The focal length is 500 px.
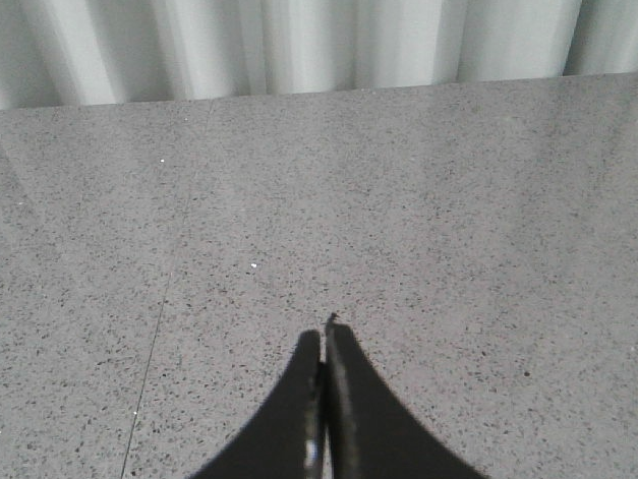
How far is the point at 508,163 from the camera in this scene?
48.8 centimetres

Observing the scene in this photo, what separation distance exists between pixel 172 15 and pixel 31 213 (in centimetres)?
27.2

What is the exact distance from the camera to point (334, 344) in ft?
0.34

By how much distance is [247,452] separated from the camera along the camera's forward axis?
0.226ft

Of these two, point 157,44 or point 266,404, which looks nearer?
point 266,404

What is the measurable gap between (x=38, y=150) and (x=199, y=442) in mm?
399

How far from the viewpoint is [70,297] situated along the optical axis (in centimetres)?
37.2

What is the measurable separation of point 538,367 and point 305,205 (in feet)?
0.74

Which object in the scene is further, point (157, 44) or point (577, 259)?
point (157, 44)

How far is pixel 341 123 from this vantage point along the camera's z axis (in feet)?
1.84

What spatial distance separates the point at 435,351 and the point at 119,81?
49.1 centimetres

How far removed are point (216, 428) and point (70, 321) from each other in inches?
5.55

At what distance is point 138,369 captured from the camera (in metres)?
0.32

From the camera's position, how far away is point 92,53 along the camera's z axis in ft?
1.88

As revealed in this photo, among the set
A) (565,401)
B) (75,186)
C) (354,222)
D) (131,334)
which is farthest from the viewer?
(75,186)

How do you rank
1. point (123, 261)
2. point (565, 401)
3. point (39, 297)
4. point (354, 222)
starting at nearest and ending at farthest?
point (565, 401), point (39, 297), point (123, 261), point (354, 222)

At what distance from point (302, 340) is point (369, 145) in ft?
1.43

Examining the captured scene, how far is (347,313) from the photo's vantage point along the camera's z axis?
1.158 feet

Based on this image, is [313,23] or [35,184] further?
[313,23]

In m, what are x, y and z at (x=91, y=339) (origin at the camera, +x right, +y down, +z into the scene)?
(-0.154, 0.067, 0.343)

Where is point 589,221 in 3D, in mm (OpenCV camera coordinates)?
(224, -15, 420)

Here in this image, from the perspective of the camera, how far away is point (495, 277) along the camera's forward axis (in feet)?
1.23

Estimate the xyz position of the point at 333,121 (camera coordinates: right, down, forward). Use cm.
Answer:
(1.6, -13.3, 56.2)
